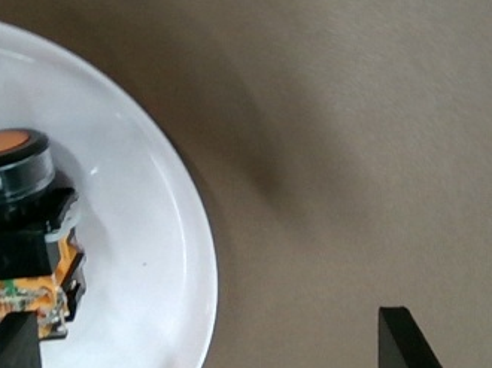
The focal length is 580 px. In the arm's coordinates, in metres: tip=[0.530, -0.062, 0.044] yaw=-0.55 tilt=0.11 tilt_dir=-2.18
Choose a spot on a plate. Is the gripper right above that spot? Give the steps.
Plate: at (146, 240)
Going straight down, the gripper lands at: (214, 261)
Error right in the picture ≈ -0.026 m
Error up in the picture ≈ 0.000 m
Picture right, in the arm's axes = (cos(yaw), sin(yaw)) = (cos(-0.55), sin(-0.55)) = (0.853, -0.523)
Picture up, in the arm's axes = (-sin(yaw), cos(yaw)) = (0.523, 0.853)
Move = error right * picture right + error up * picture up = -0.026 * (0.853, -0.523) + 0.000 * (0.523, 0.853) = (-0.022, 0.014) m
Target = tip + move = (0.530, -0.062) + (-0.022, 0.014) = (0.508, -0.048) m
Distance to move = sqrt((-0.022)^2 + 0.014^2) = 0.026 m
Lined up (within 0.02 m)? 0.026 >= 0.02, so no
